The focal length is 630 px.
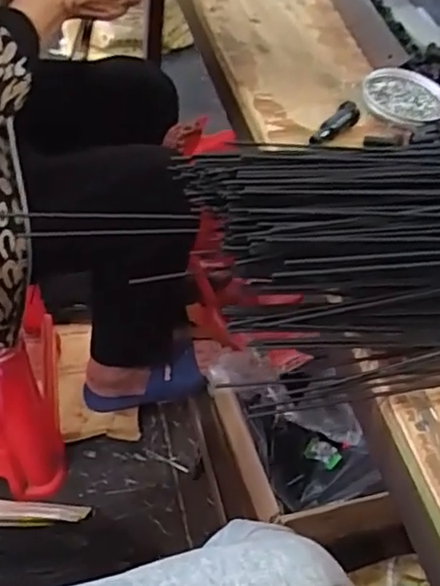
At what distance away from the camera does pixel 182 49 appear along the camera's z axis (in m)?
2.109

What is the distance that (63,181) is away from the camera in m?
0.765

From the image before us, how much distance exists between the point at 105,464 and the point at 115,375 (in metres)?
0.234

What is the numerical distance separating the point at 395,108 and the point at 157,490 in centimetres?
77.6

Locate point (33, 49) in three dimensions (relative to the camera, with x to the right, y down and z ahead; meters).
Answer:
(-0.180, -0.232, 0.635)

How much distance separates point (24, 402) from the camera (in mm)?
1078

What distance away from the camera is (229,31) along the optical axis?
75.3cm

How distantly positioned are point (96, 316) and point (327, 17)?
0.792 m

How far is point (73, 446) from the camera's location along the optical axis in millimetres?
1150

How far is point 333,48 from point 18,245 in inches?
16.77

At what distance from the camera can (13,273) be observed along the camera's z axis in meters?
0.717

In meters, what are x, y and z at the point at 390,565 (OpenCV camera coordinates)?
(0.289, 0.463, 1.032)

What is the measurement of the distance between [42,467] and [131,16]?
54.70 inches

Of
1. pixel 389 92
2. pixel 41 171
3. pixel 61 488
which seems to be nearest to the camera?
pixel 389 92

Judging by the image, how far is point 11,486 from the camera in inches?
41.42

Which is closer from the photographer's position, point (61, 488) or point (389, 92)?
point (389, 92)

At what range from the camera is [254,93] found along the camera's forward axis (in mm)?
663

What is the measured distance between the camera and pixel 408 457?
402 mm

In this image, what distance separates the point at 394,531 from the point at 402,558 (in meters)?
0.051

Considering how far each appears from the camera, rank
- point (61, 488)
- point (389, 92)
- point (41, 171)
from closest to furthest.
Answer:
point (389, 92) < point (41, 171) < point (61, 488)

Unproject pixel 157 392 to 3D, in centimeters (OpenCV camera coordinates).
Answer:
(-10.7, 17.2, 106.7)
